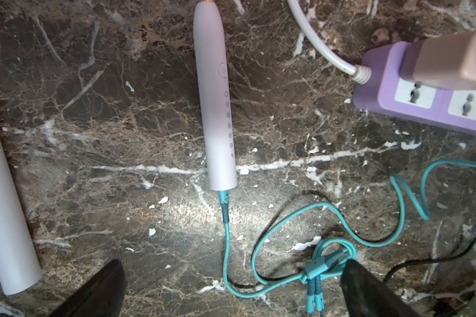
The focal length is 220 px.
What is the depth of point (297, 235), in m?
0.221
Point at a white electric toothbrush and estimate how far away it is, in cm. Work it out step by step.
Location: (207, 20)
Endpoints: (197, 73), (227, 70)
Span in the image = sqrt((227 - 197)**2 + (73 - 70)**2) = 30 px
Actual span ~ 2.3 cm
Depth = focal length * actual span / span in the image = 220 * 2.3 / 30 = 16.9 cm
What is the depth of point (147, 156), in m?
0.193
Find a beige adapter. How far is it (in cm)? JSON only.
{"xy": [441, 62], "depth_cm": 14.0}
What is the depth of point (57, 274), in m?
0.202
